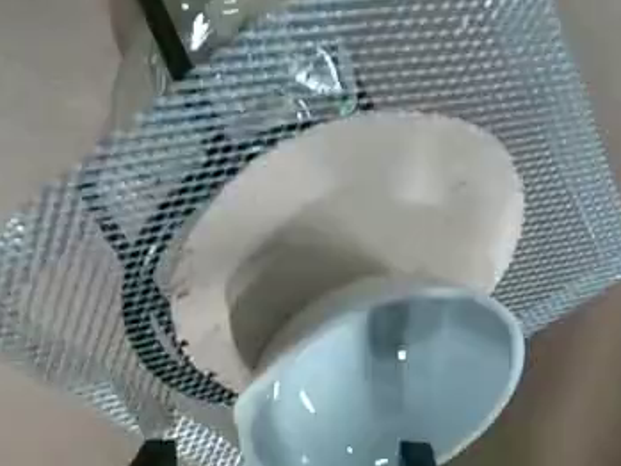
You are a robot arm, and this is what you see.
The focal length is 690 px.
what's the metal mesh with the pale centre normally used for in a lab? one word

Heating

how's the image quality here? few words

Soft and slightly blurry

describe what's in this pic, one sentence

A shiny white bowl-shaped dish sits over a wire mesh square with a pale round centre, with a dark curved object visible through the mesh.

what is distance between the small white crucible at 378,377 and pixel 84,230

6.5 centimeters

